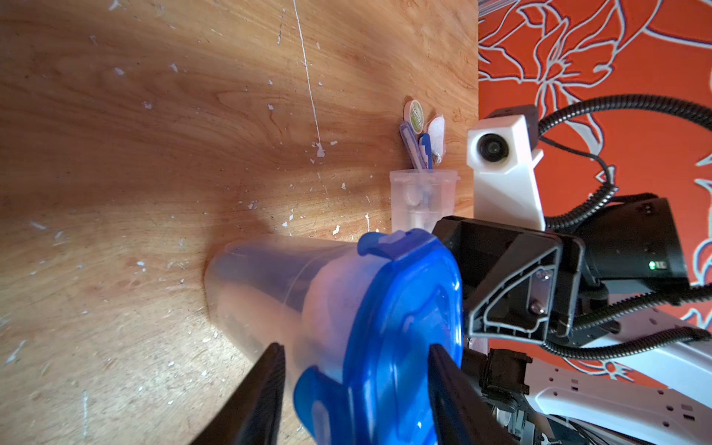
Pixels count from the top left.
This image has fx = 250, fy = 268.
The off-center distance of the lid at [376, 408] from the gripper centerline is 0.5 centimetres right.
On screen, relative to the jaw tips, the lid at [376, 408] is lower.
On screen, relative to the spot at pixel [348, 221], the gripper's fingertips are lower.
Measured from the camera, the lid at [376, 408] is 7.6 centimetres away.
